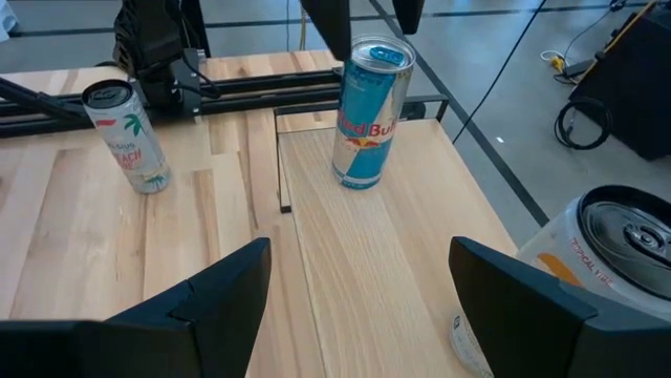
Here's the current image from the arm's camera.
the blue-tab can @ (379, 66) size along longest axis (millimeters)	138
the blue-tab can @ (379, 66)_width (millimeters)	48
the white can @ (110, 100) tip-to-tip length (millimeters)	159
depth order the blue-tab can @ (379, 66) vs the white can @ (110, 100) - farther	white can
